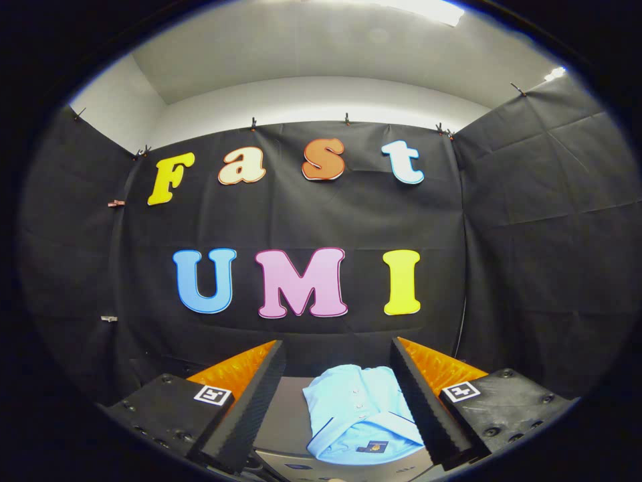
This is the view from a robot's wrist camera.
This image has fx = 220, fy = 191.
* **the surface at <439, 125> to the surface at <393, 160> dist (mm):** 533
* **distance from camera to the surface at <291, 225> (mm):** 882
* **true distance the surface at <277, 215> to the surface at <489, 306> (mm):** 997
